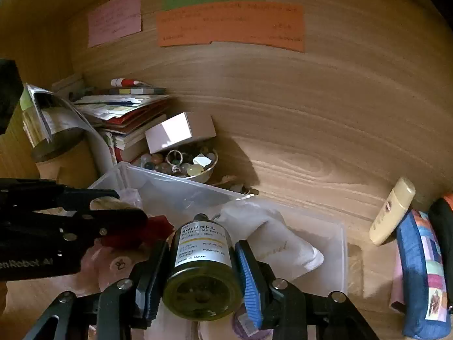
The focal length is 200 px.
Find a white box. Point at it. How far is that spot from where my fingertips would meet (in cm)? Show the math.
Where the fingertips would meet: pixel (201, 252), depth ≈ 12.9 cm
White box: pixel (187, 127), depth ≈ 22.5 cm
Ahead = object depth - fingertip depth = 22.5 - 12.9 = 9.6 cm
Right of the fingertips ≈ -1.5 cm
Down from the fingertips ≈ -11.7 cm
Distance = sqrt(ahead^2 + right^2 + down^2) = sqrt(9.6^2 + (-1.5)^2 + (-11.7)^2) = 15.2 cm
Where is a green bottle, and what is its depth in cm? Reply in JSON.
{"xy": [202, 289], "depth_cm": 8.7}
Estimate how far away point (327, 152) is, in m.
0.224
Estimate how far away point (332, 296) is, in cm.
6.4
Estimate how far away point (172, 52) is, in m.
0.237
